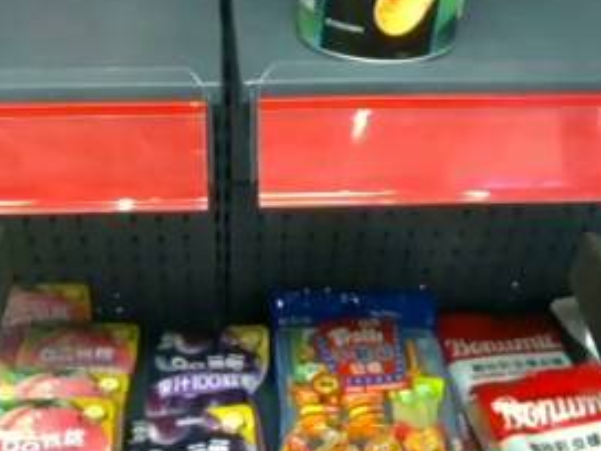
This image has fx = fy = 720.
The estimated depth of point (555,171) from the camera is 10.8 in.
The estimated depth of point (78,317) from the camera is 27.5 in.
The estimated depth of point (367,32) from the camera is 10.9 in.
